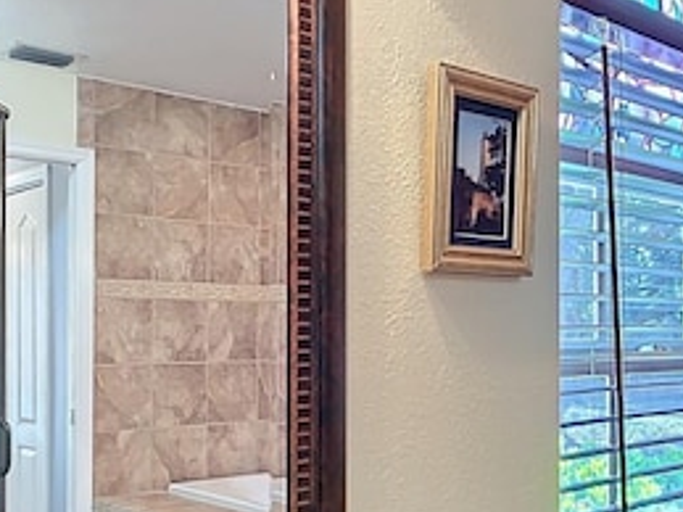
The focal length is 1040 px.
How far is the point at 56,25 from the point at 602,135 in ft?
3.21

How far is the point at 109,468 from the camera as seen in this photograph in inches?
43.9

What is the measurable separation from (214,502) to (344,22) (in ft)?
1.83

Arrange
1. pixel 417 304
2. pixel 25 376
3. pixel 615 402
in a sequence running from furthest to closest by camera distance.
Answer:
1. pixel 615 402
2. pixel 417 304
3. pixel 25 376

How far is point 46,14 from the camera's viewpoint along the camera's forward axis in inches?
40.9

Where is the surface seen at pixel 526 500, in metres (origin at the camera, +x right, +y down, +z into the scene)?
(0.26, 0.34, 1.42)

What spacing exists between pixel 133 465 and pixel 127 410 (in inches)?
2.5

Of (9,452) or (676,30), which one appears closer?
(9,452)

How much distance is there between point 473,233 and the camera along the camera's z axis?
52.4 inches

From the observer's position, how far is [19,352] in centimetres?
105

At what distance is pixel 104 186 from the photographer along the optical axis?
1.11 m

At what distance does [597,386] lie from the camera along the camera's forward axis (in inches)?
65.8

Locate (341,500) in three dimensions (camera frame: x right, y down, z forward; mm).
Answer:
(0, 277, 1155)

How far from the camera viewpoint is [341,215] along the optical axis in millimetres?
1174

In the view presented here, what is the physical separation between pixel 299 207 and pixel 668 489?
1060 millimetres

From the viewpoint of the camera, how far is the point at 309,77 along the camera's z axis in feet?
3.78

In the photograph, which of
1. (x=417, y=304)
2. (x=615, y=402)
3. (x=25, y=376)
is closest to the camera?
(x=25, y=376)

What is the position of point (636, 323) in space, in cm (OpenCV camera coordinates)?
(52, 12, 181)

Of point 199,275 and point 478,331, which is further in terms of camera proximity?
point 478,331

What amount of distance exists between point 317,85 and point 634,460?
3.19 ft

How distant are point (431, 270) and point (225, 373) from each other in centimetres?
30

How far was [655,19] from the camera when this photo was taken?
181 centimetres
